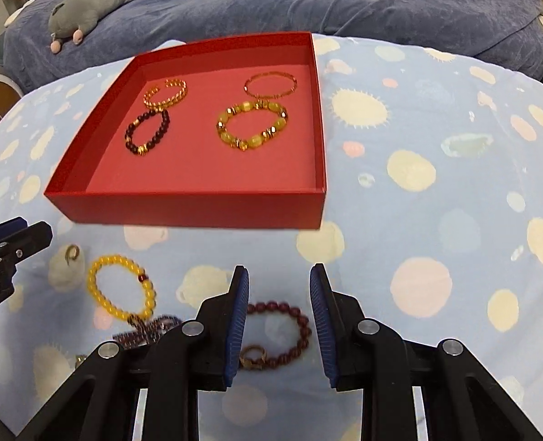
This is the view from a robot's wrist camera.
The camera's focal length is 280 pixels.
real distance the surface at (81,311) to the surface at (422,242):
280 millimetres
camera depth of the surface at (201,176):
243 millimetres
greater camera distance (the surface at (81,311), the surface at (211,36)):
The surface at (211,36)
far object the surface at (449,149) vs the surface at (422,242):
The surface at (449,149)
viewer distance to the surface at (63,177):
216 millimetres
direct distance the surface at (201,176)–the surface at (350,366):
209 millimetres
